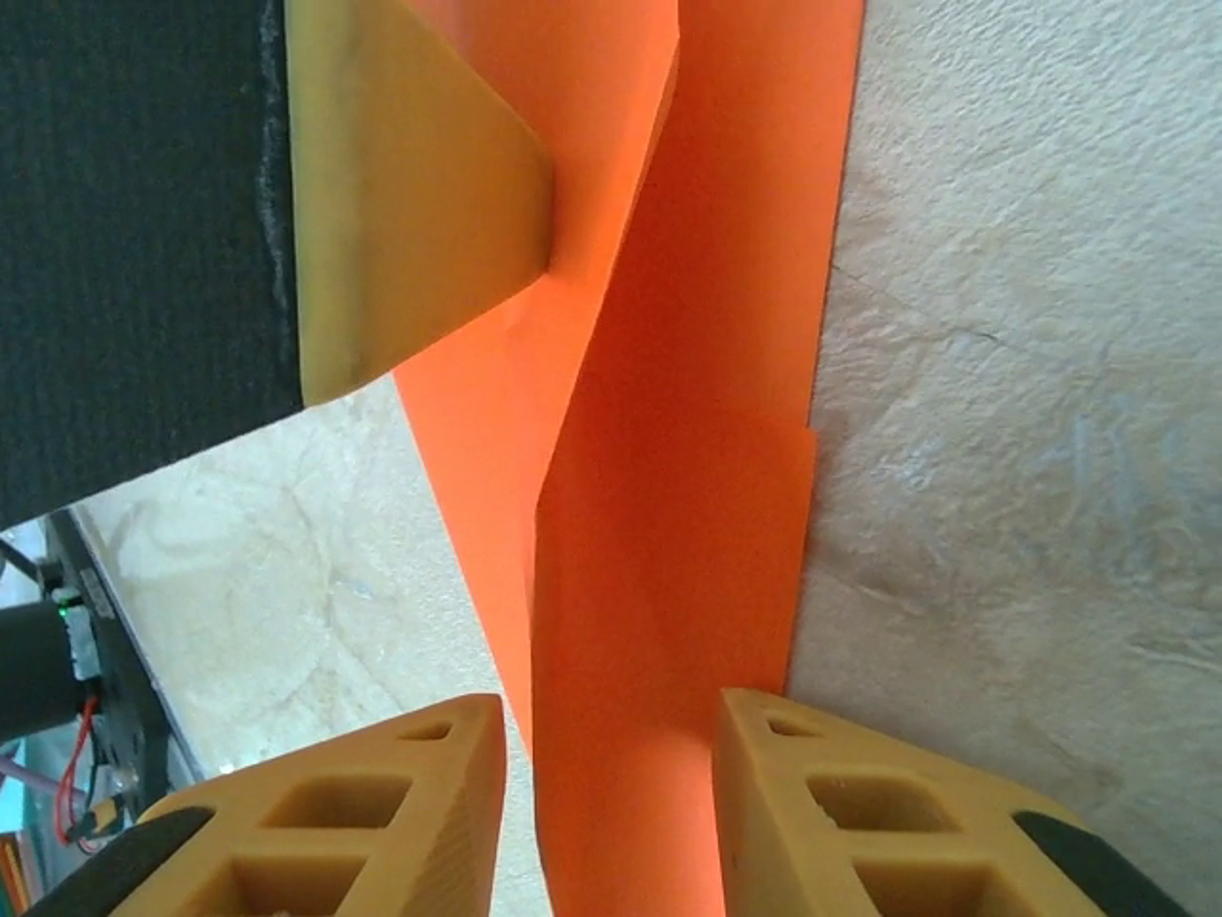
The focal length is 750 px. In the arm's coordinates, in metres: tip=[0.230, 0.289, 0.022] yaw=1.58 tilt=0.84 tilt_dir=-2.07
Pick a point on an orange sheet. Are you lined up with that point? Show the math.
Orange sheet: pixel (617, 444)
Spot straight below the gripper: (668, 699)
Offset right in the picture ~ -0.006 m
Offset up in the picture ~ 0.035 m
Picture right, in the arm's axes = (cos(yaw), sin(yaw)) = (cos(1.58), sin(1.58)) = (-0.009, 1.000)
Picture up, in the arm's axes = (-sin(yaw), cos(yaw)) = (-1.000, -0.009)
Move = offset right * picture right + offset up * picture up = -0.006 * (-0.009, 1.000) + 0.035 * (-1.000, -0.009) = (-0.035, -0.006) m
Goal = tip + move = (0.230, 0.289) + (-0.035, -0.006) = (0.195, 0.283) m
Length of the move = sqrt((-0.035)**2 + (-0.006)**2) = 0.036 m
Lined up (within 0.02 m)? 0.036 >= 0.02, so no
